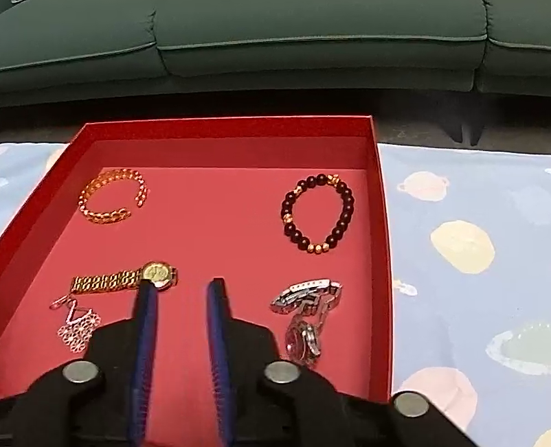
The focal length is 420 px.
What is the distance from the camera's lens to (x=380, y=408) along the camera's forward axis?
0.248 feet

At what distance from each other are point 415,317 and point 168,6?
32.71 inches

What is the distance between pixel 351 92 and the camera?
45.23 inches

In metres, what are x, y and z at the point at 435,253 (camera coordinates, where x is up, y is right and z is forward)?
(-0.021, 0.108, 0.269)

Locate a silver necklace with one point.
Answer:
(77, 324)

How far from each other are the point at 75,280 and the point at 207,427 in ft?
0.46

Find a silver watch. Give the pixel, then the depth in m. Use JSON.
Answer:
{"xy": [305, 316], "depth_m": 0.236}

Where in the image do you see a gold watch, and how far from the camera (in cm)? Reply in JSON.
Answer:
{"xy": [125, 279], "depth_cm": 26.3}

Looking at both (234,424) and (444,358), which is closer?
(234,424)

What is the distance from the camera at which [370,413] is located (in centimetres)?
7.6

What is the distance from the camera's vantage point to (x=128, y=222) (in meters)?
0.31

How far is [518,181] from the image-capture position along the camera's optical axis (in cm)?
30.5

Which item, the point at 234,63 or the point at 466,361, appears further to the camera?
the point at 234,63

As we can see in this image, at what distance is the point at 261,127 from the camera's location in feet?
1.03

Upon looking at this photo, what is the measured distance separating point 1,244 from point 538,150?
111.5 centimetres

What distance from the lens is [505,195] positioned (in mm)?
297

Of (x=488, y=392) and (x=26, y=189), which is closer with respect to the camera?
(x=488, y=392)

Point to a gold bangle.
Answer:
(111, 197)

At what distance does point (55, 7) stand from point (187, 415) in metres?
1.09

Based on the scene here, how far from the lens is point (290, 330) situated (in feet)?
0.75

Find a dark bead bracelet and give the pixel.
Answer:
(319, 214)

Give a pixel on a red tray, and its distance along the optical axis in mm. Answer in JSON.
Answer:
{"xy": [384, 257], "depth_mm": 217}

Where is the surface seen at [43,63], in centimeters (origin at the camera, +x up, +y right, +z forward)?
(38.5, -54.8, 85.2)
